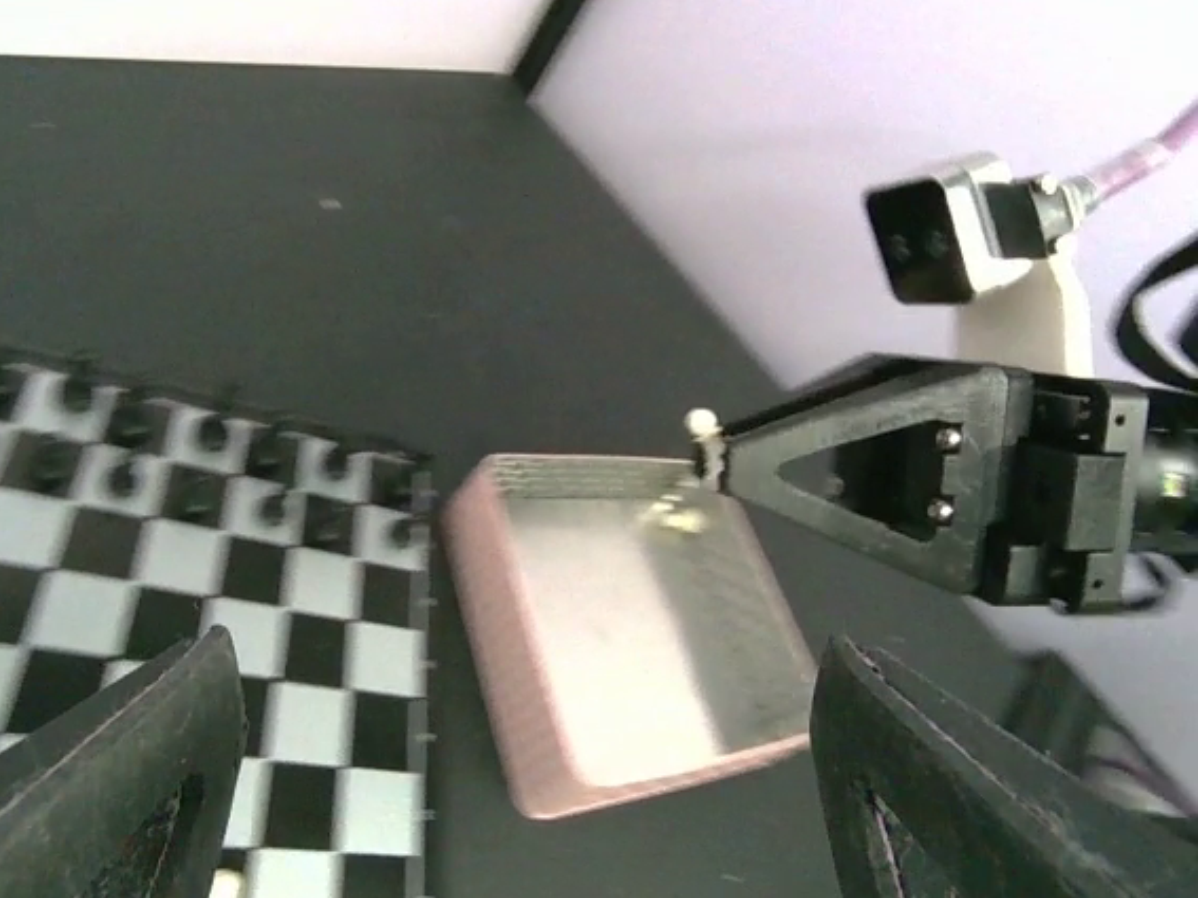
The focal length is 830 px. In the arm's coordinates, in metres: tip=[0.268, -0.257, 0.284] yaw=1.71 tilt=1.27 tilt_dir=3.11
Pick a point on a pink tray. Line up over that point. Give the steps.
Pink tray: pixel (607, 628)
Going straight down, the gripper lands: below the picture
Offset right in the picture ~ 0.193 m
Offset up in the picture ~ 0.191 m
Picture right, in the arm's axes = (cos(yaw), sin(yaw)) = (cos(1.71), sin(1.71)) = (-0.139, 0.990)
Picture up, in the arm's axes = (-sin(yaw), cos(yaw)) = (-0.990, -0.139)
Move = offset right * picture right + offset up * picture up = 0.193 * (-0.139, 0.990) + 0.191 * (-0.990, -0.139) = (-0.216, 0.165) m
Goal = tip + move = (0.268, -0.257) + (-0.216, 0.165) = (0.052, -0.092) m
Length of the move = sqrt((-0.216)**2 + 0.165**2) = 0.272 m
Lined up to begin with (within 0.02 m)? 0.272 >= 0.02, so no
